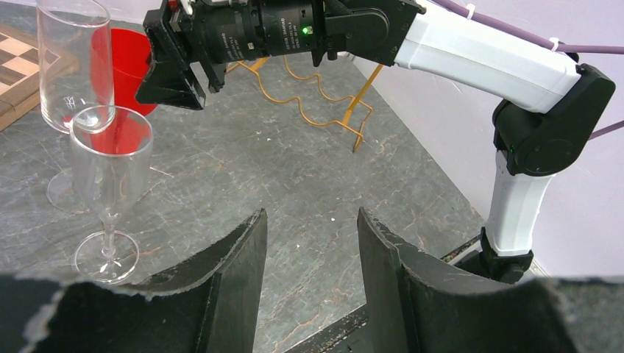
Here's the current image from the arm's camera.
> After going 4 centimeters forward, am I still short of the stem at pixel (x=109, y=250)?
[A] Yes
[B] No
A
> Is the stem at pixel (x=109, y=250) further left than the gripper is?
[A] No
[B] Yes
B
